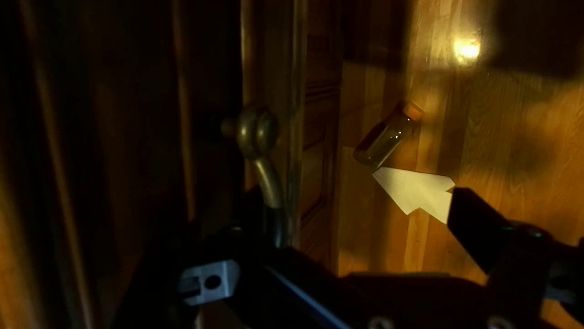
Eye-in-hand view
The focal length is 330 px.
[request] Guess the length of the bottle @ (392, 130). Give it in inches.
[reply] Roughly 8.3 inches.
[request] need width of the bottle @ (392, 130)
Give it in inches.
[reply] Roughly 3.1 inches.
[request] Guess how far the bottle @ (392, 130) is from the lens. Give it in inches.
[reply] Roughly 34.4 inches.
